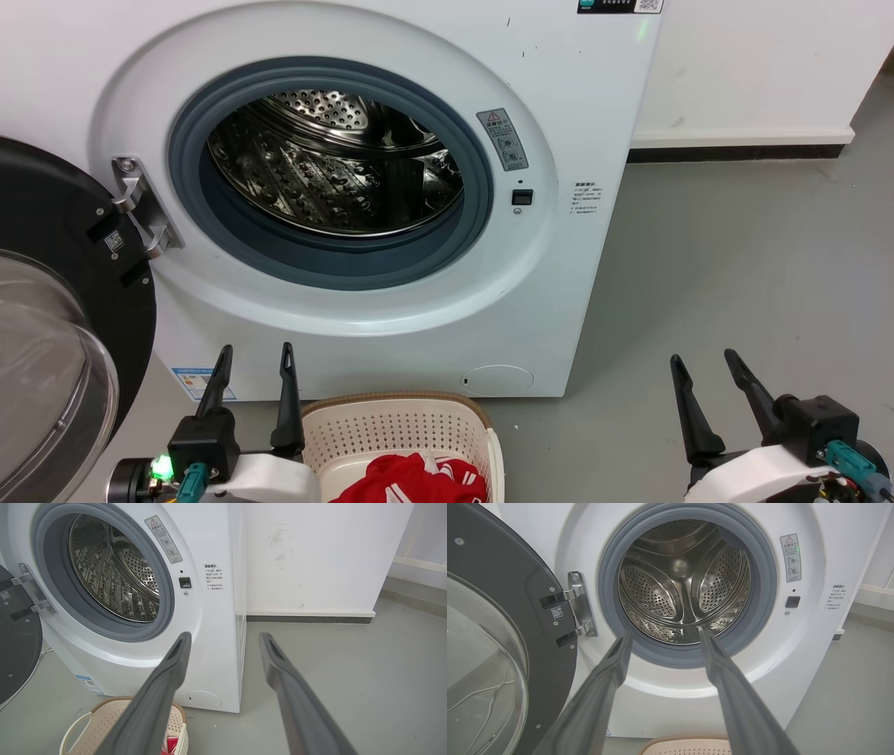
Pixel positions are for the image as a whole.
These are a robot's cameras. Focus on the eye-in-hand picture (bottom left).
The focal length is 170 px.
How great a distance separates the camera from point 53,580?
1.333ft

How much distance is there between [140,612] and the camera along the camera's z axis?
715 mm

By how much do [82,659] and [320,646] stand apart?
0.960 m

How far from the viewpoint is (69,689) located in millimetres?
744

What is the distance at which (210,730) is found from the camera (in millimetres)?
562

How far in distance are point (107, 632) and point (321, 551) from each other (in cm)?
89.2

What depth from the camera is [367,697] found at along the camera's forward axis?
592mm

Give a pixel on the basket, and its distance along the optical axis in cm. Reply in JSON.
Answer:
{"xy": [97, 727], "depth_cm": 49.8}

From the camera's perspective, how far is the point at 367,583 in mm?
800

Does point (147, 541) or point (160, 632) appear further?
point (160, 632)

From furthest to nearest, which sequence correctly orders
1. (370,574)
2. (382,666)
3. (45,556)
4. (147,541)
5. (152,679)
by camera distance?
1. (370,574)
2. (382,666)
3. (45,556)
4. (147,541)
5. (152,679)

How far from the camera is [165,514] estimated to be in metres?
0.274

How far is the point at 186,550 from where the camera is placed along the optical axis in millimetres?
299

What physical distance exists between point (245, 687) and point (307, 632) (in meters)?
0.472

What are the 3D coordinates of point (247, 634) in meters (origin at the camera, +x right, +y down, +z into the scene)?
(0.143, 0.038, 0.952)

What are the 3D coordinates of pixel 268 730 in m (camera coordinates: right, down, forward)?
(0.150, 0.330, 0.542)

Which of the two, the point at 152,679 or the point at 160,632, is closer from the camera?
the point at 152,679

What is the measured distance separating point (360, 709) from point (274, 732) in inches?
12.11
